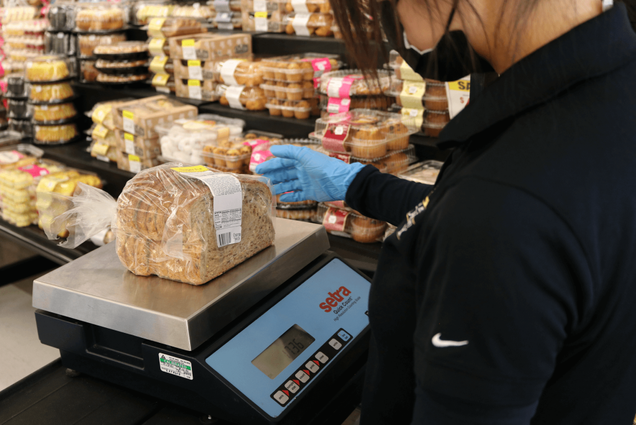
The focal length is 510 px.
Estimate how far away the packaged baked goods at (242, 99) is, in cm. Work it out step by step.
Edges: (220, 96), (266, 98)
Real size: about 24.0 cm
Size in the image = sqrt((266 - 220)^2 + (98 - 96)^2) = 46 px
Depth = focal length * real size / size in the image = 510 * 24.0 / 46 = 266.1 cm
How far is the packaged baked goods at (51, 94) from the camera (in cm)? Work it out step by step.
Edges: (28, 94), (73, 91)
Real size: about 28.6 cm
Size in the image = sqrt((73 - 28)^2 + (94 - 91)^2) = 45 px
Depth = focal length * real size / size in the image = 510 * 28.6 / 45 = 324.1 cm
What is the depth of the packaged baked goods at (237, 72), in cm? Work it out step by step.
Edges: (219, 72), (262, 72)
Real size: about 22.3 cm
Size in the image = 262 - 219 = 43 px
Depth = focal length * real size / size in the image = 510 * 22.3 / 43 = 264.5 cm
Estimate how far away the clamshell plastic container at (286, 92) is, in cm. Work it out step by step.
Edges: (260, 87), (314, 88)
Real size: about 26.3 cm
Size in the image = sqrt((314 - 260)^2 + (88 - 87)^2) = 54 px
Depth = focal length * real size / size in the image = 510 * 26.3 / 54 = 248.4 cm
